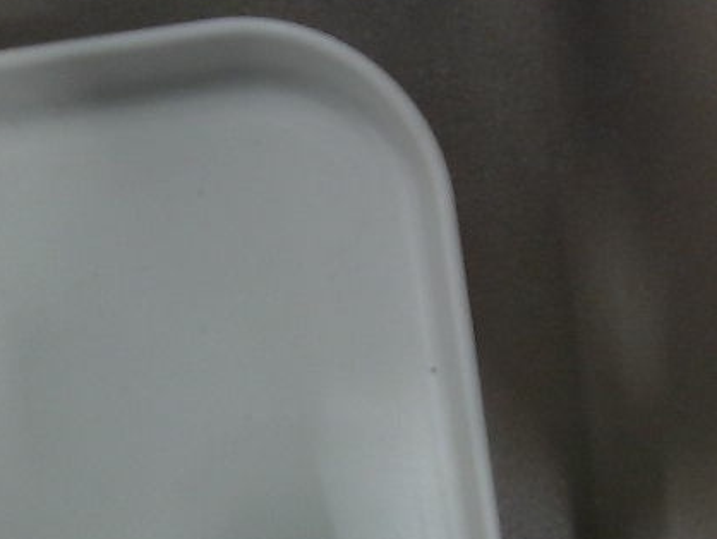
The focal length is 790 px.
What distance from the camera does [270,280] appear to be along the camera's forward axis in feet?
0.503

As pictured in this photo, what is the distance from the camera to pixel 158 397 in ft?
0.514

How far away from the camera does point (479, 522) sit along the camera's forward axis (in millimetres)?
158

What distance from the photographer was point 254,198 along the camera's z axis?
151 mm

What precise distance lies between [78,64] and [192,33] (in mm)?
21

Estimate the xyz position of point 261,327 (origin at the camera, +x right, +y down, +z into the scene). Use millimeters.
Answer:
(-18, 11, 154)

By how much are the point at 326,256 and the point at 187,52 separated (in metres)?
0.044

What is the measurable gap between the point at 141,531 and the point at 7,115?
0.083 metres

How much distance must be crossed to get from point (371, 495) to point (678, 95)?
9.8 centimetres

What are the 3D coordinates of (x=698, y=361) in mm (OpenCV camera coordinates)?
(68, 18, 153)

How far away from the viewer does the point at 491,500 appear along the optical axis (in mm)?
157

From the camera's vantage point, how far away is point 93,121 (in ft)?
0.495

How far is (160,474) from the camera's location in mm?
158

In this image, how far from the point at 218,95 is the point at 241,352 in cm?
4.8

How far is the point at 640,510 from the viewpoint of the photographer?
0.515 ft

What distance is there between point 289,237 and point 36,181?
0.154 feet

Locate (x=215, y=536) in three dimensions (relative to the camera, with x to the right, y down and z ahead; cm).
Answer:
(-2.8, 5.3, 16.0)

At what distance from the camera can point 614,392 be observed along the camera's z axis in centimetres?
15.4
